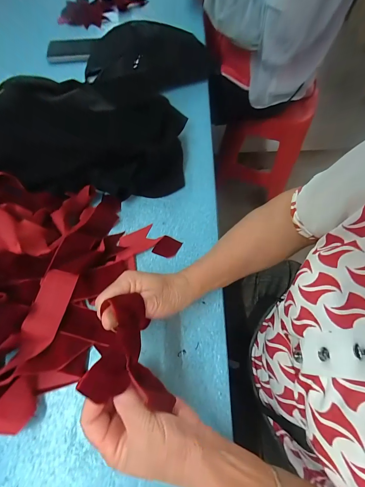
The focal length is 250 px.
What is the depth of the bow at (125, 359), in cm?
23.2
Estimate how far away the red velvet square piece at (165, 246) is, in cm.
37.6
